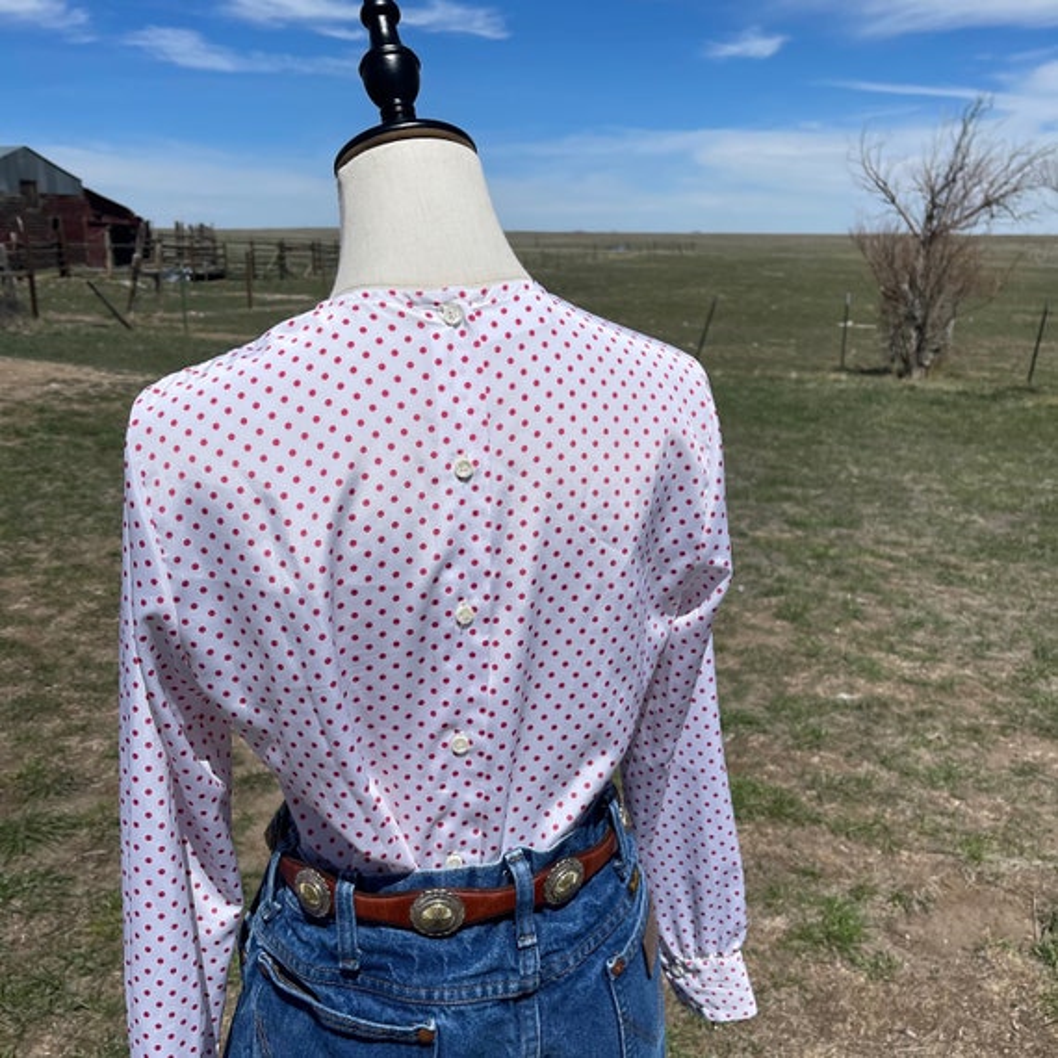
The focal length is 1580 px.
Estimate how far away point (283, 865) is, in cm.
120.3
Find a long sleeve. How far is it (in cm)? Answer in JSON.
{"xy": [689, 739], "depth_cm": 133.8}
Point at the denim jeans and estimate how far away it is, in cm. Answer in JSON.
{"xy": [457, 973], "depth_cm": 114.2}
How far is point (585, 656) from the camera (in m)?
1.196
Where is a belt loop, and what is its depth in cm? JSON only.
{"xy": [524, 910], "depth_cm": 115.9}
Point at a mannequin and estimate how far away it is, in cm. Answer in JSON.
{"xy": [418, 218], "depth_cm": 114.7}
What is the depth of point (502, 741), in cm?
115.9
